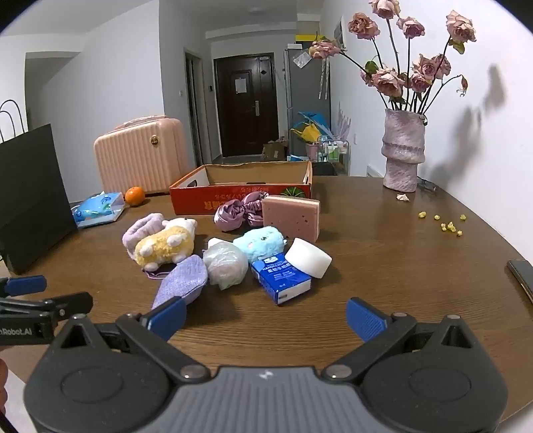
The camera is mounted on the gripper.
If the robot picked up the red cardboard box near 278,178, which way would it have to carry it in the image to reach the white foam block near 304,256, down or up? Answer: down
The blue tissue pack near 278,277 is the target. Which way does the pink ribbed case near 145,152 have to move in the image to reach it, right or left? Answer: right
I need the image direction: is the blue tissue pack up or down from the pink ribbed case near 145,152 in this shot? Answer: down
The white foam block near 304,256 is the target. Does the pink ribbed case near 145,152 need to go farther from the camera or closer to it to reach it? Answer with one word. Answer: closer
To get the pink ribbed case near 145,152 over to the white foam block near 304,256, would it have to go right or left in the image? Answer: right
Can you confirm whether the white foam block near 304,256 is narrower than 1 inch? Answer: No
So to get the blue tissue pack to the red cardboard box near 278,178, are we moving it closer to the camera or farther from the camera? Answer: farther
